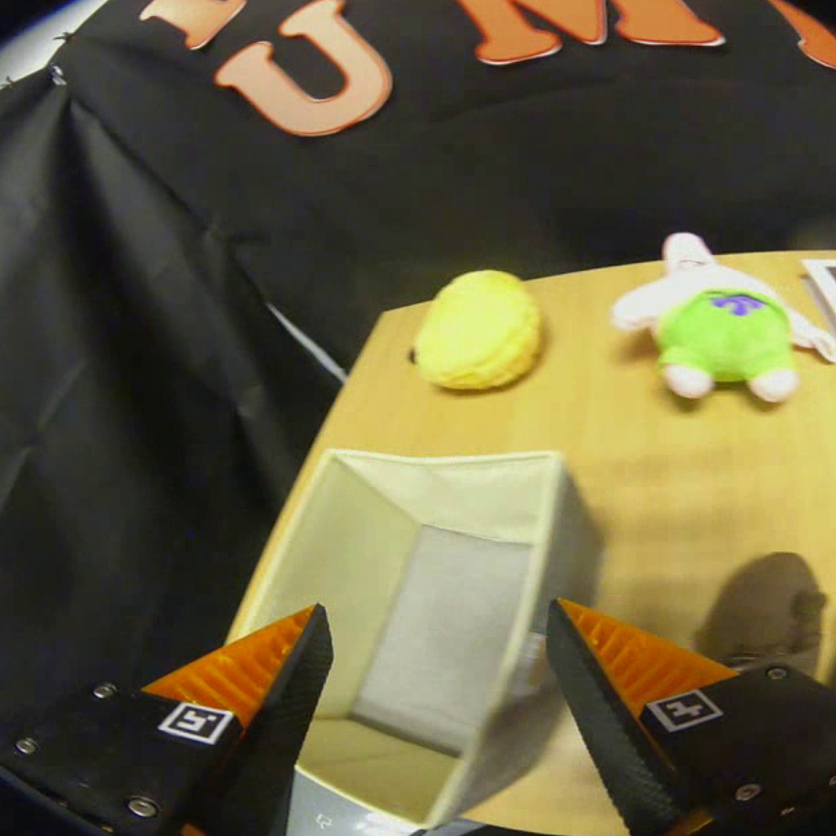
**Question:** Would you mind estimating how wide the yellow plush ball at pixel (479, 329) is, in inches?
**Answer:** 5.8 inches

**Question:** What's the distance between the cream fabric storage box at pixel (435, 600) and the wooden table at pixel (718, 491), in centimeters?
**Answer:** 27.5 centimeters

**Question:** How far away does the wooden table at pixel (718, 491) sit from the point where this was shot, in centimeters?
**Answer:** 31.7 centimeters

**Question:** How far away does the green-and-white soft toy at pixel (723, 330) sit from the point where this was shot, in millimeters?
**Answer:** 302 millimeters

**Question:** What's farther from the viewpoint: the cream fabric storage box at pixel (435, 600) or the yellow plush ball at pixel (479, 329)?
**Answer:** the yellow plush ball

